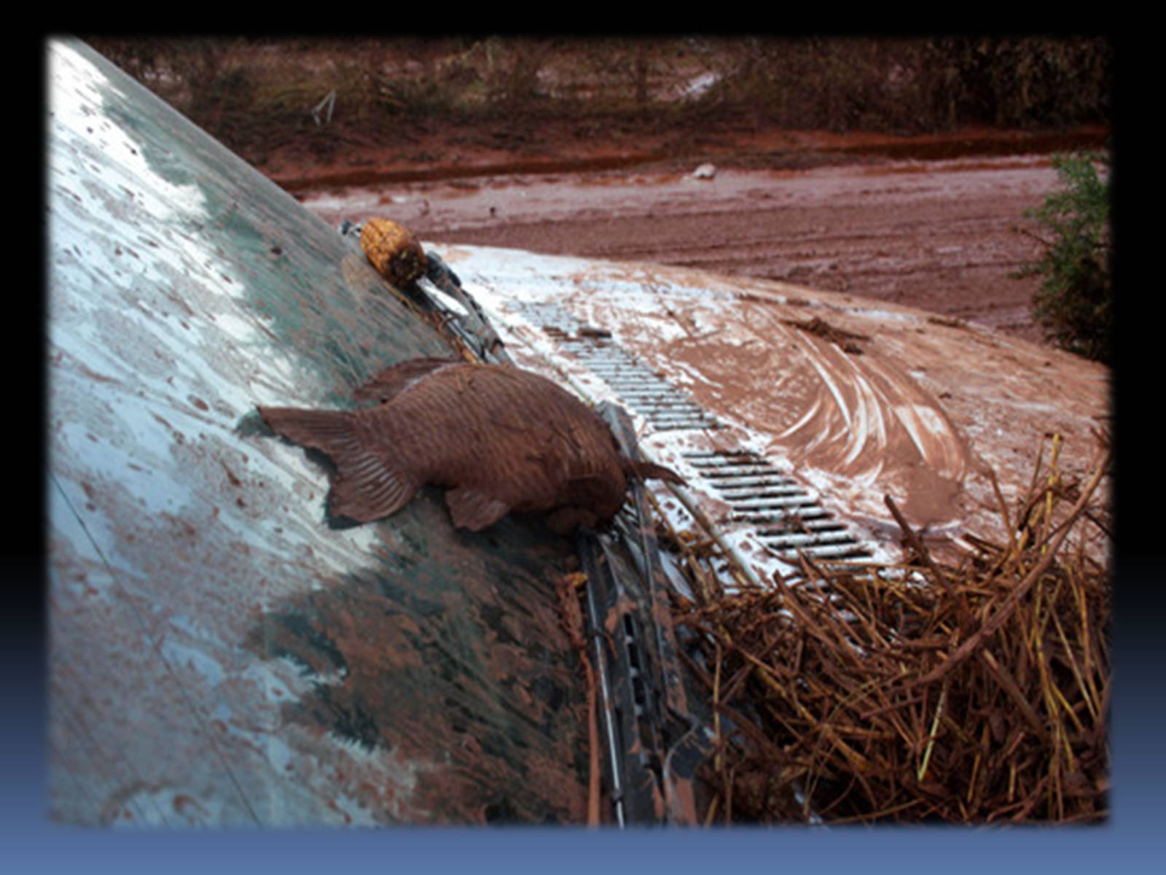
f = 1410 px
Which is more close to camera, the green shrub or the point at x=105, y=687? the point at x=105, y=687
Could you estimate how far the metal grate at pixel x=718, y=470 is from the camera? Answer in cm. roughly 167.1 cm
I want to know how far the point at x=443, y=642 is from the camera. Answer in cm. roughly 121.1 cm
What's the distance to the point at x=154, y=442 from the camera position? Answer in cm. roughly 118.0 cm
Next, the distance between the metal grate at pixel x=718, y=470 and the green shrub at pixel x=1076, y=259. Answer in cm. roughly 160.9 cm
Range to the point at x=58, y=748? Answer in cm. roughly 109.1 cm
